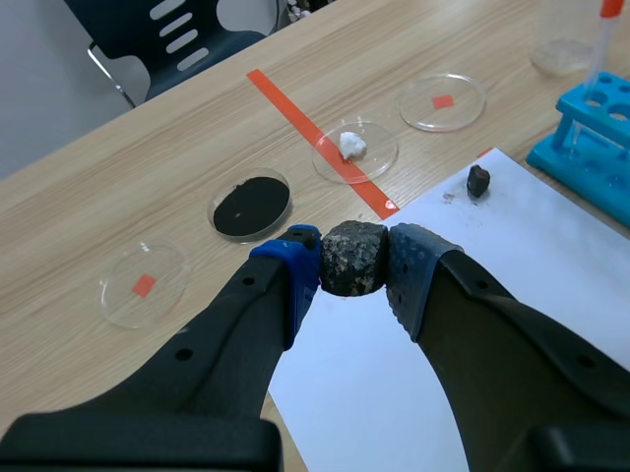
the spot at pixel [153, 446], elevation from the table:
245 mm.
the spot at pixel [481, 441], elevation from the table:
184 mm.
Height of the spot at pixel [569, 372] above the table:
218 mm.
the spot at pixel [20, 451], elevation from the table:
249 mm.
